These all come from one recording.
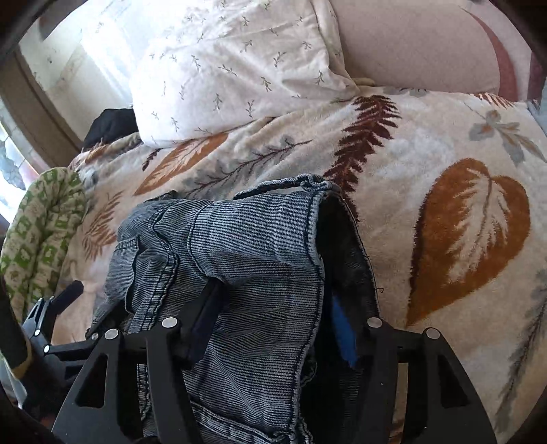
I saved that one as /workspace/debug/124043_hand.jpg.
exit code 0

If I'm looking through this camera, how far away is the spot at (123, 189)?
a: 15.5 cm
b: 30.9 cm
b: 30.9 cm
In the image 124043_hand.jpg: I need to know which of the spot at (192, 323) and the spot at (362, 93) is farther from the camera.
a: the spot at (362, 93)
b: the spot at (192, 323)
a: the spot at (362, 93)
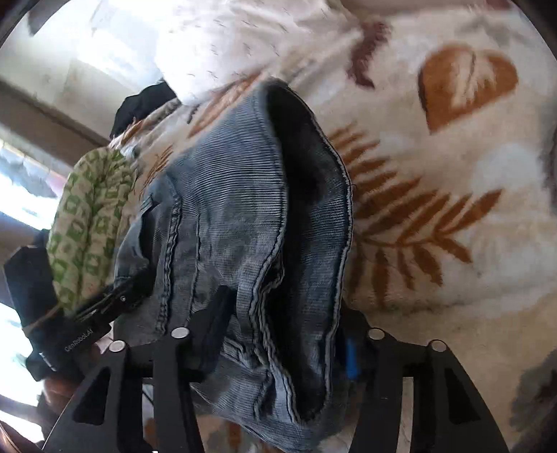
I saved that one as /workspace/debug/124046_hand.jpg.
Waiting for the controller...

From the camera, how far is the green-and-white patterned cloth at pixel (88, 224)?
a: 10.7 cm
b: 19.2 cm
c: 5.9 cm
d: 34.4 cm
d: 34.4 cm
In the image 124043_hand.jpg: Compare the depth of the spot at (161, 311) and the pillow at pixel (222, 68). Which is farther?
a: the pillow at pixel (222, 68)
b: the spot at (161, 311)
a: the pillow at pixel (222, 68)
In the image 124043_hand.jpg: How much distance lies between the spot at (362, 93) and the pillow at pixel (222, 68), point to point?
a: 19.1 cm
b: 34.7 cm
a: 19.1 cm
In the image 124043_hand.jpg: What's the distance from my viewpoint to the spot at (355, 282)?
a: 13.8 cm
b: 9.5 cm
b: 9.5 cm
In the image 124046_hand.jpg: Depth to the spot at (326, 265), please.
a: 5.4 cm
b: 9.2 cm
b: 9.2 cm
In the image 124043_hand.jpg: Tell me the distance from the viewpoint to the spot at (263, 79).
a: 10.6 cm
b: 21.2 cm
b: 21.2 cm
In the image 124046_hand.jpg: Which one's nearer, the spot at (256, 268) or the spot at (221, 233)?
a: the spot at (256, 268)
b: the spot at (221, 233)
a: the spot at (256, 268)
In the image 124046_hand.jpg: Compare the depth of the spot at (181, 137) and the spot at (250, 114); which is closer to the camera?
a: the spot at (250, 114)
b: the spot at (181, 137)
a: the spot at (250, 114)
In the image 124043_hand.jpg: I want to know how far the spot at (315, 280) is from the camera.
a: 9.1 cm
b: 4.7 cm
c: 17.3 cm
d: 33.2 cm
a: 9.1 cm
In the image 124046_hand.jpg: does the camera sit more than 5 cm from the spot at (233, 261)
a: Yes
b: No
a: Yes
